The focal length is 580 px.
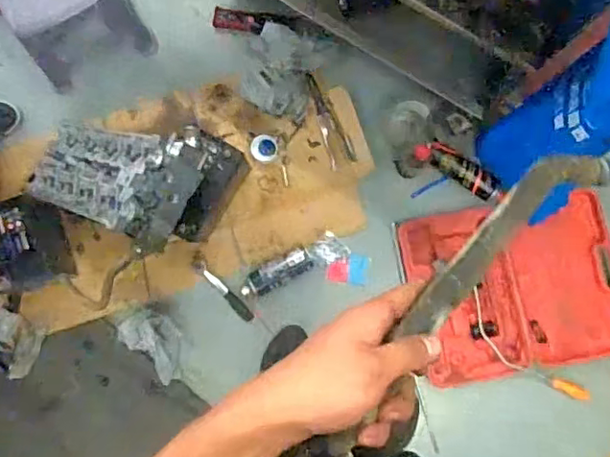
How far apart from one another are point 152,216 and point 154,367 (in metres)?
0.422

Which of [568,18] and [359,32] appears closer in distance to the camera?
[568,18]

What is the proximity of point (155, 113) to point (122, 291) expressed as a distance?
1.482 feet

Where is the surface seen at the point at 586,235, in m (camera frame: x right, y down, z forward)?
(0.670, 0.013, 1.384)

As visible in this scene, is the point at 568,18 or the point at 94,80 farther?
the point at 94,80

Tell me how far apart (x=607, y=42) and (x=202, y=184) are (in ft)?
2.759

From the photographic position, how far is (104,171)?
118.7 centimetres

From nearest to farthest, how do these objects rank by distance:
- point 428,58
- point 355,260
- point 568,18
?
point 568,18, point 428,58, point 355,260

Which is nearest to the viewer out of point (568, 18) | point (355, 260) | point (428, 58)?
point (568, 18)

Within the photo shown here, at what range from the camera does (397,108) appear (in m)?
1.421

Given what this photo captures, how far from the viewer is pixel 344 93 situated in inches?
57.27

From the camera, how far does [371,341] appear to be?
0.413 meters

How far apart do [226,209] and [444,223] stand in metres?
0.544

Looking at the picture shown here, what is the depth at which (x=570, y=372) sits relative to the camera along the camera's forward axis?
55.09 inches

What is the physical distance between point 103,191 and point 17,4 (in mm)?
535

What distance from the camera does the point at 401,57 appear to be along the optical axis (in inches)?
54.29

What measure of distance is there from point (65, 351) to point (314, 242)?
657 mm

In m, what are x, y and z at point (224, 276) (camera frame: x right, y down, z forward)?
(-0.201, 0.114, 1.466)

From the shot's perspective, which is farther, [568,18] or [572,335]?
[572,335]

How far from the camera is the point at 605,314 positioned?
139.5 centimetres

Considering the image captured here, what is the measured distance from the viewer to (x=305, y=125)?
4.816 feet

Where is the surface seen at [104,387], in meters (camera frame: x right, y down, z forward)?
(-0.481, 0.373, 1.428)

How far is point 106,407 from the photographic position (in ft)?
4.668
